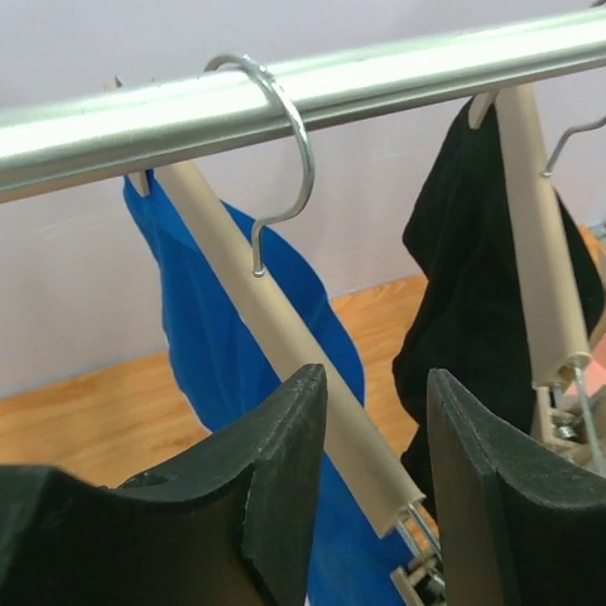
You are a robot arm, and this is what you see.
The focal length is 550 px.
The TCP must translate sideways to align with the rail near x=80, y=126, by 7 centimeters to the left.
